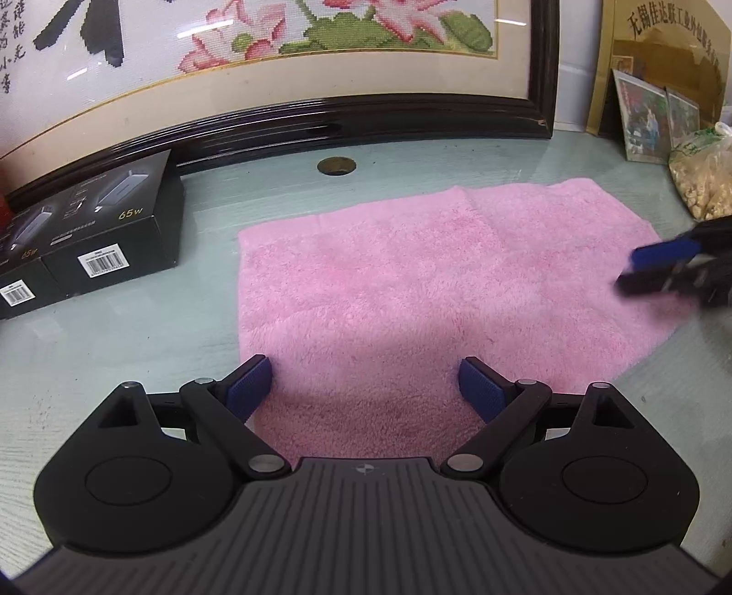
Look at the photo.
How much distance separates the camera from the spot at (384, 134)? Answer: The spot at (384, 134) sits about 0.321 m away.
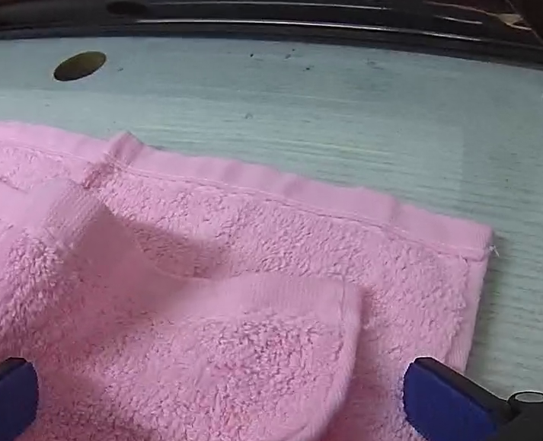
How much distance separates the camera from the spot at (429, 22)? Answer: The spot at (429, 22) sits about 0.270 m away.
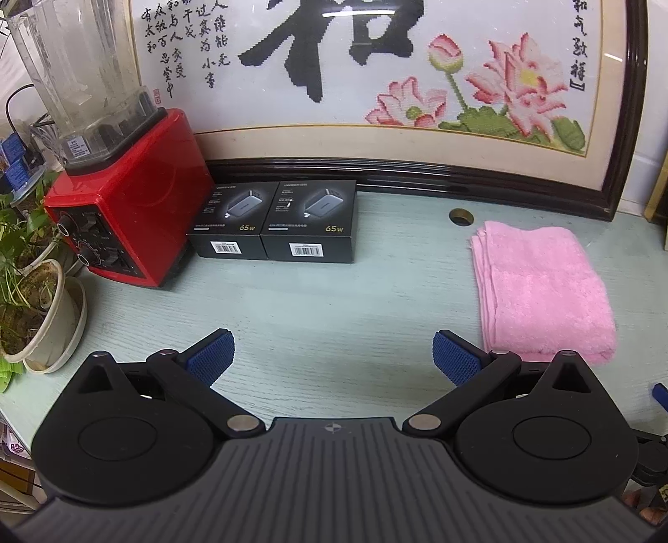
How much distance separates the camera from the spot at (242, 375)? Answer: The spot at (242, 375) sits about 0.283 m away.
